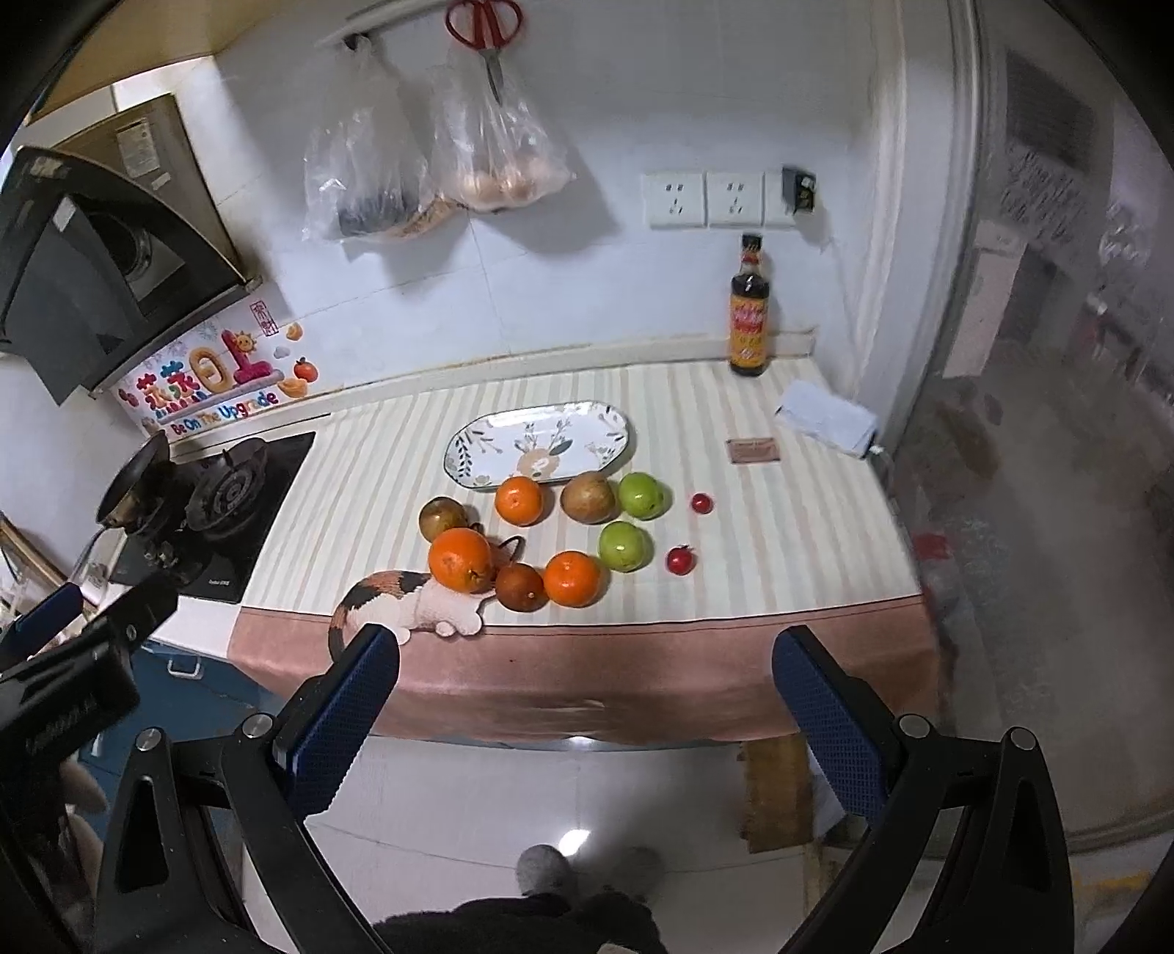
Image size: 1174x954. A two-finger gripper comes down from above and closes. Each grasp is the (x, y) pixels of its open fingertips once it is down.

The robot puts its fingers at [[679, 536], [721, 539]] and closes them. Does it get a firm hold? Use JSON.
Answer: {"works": false, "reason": "misses"}

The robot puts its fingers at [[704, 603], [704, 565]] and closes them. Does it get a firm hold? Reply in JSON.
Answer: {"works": false, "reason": "misses"}

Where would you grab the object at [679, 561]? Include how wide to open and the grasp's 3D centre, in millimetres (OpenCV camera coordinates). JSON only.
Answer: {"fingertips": [[657, 563], [700, 564]], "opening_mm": 51, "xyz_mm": [110, 74, 518]}

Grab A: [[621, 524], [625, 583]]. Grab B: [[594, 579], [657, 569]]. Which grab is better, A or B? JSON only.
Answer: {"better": "A", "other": "slips"}

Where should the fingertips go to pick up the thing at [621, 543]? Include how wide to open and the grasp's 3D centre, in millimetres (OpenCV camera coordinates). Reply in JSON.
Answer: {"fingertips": [[591, 558], [653, 548]], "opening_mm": 74, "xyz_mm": [45, 63, 533]}

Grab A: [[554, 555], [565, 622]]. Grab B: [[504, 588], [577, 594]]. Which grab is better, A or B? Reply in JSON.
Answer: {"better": "A", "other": "finger_hits_object"}

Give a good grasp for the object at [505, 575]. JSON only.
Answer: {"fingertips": [[536, 626], [544, 558]]}

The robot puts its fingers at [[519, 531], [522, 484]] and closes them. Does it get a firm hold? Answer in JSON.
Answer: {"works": true}

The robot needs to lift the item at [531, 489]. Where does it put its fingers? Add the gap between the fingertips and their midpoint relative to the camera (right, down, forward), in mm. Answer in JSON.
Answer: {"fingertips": [[491, 509], [552, 500]], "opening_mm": 83, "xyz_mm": [-82, 6, 591]}

